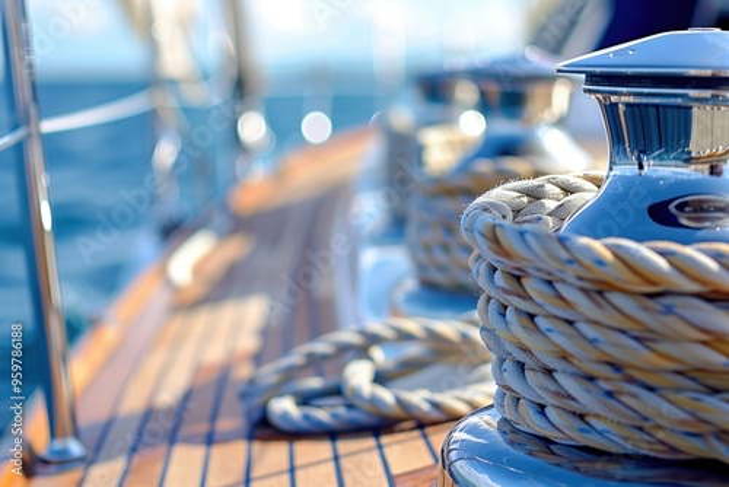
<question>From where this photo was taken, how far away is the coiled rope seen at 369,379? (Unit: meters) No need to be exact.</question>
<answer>1.5 metres.</answer>
